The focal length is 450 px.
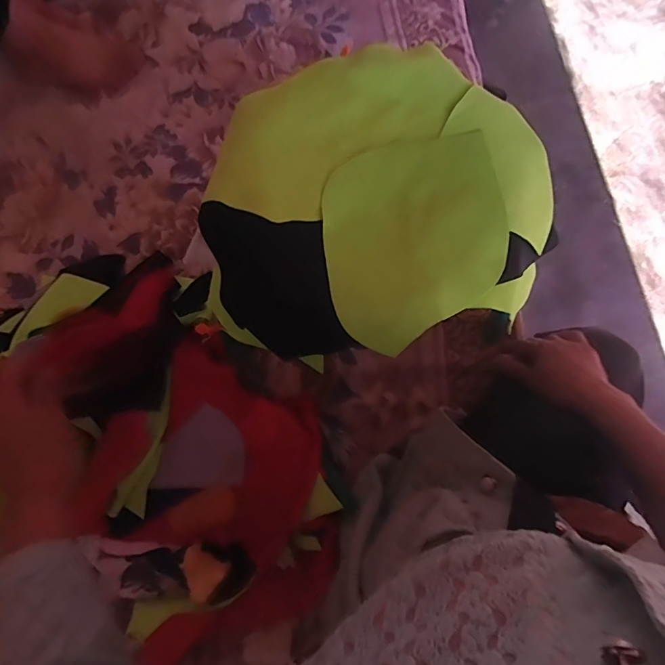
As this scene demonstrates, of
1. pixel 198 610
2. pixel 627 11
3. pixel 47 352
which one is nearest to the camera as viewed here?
pixel 47 352

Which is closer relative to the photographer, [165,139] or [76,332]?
[76,332]

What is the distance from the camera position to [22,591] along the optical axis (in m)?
0.296

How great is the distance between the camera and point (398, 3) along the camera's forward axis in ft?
2.635

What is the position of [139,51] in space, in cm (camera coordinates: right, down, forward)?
(-34.6, -50.4, 79.9)

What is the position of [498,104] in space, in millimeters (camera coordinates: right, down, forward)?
(146, -200, 392)

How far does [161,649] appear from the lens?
508mm

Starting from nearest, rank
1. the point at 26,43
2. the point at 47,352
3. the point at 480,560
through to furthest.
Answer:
the point at 480,560 < the point at 47,352 < the point at 26,43

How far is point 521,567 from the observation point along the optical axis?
0.866 feet

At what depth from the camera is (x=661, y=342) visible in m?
1.142

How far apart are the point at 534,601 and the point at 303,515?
0.298 meters

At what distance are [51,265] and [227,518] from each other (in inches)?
18.16

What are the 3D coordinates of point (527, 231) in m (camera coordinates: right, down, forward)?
(0.173, -0.089, 0.396)

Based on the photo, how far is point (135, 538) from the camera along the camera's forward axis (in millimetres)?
503

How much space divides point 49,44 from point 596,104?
4.837ft

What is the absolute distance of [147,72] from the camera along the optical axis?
0.787 meters

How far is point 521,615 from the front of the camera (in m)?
0.235

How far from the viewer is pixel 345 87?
414 millimetres

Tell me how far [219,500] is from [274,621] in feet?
0.500

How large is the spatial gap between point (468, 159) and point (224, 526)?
0.463 metres

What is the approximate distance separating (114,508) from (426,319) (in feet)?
1.321

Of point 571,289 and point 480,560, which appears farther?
point 571,289

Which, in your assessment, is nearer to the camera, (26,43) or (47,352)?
(47,352)
